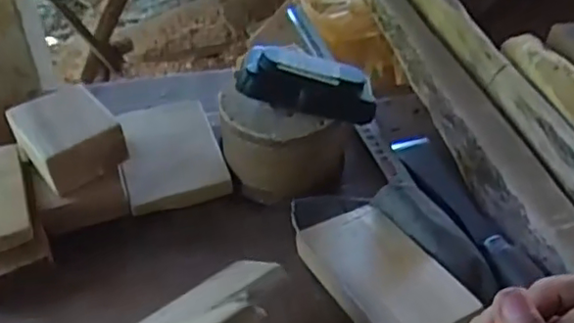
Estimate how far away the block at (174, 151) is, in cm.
53.2
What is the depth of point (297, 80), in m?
0.458
